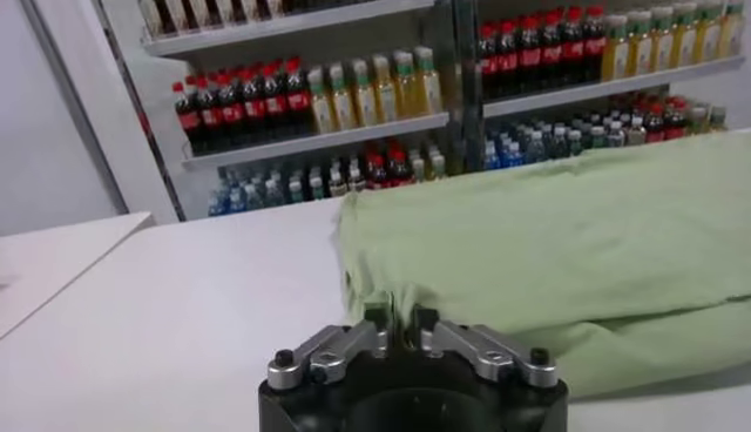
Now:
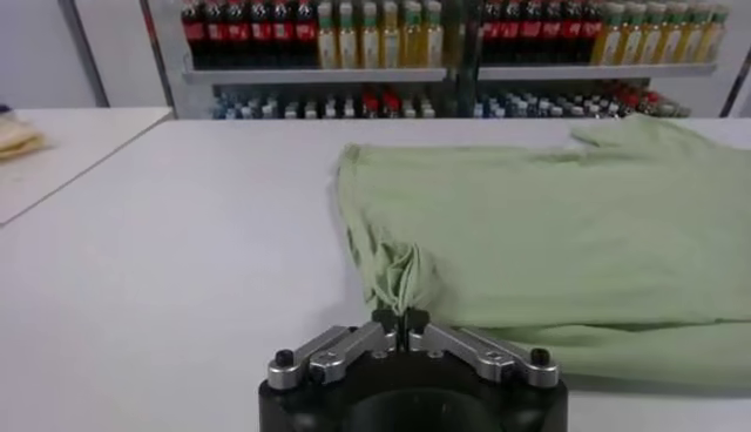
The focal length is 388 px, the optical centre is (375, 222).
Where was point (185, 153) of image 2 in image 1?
[148, 274]
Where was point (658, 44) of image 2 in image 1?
[673, 47]
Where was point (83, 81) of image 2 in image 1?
[98, 182]
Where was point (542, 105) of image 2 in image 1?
[558, 131]
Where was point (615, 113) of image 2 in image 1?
[640, 126]
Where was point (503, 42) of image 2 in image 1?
[504, 75]
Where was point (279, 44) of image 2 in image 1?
[273, 117]
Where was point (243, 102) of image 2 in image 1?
[247, 180]
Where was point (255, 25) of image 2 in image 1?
[247, 103]
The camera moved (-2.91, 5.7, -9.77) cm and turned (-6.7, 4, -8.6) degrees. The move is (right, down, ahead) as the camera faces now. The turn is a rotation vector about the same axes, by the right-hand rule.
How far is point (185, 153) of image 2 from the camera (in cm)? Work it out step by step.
Match in image 1: (148, 274)
Lens distortion: small
Without the rotation = (148, 274) rotated by (6.7, -4, 8.6) degrees = (109, 192)
Disparity in x = 109 - 185 = -76 px
Pixels from centre = 109 - 375 = -266 px
Depth = (focal length * move right - pixels from centre * move ahead) / disparity = (388 * (-2.91) - (-266) * (-9.77)) / (-76) = (-1129.08 - 2598.82) / (-76) = -3727.9 / (-76) = 49.1 cm
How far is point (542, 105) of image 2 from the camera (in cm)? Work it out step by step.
Match in image 1: (558, 131)
Lens distortion: small
Without the rotation = (558, 131) rotated by (6.7, -4, 8.6) degrees = (546, 112)
Disparity in y = 112 - 105 = 7 px, too small to triangulate
Depth: about 143.2 cm
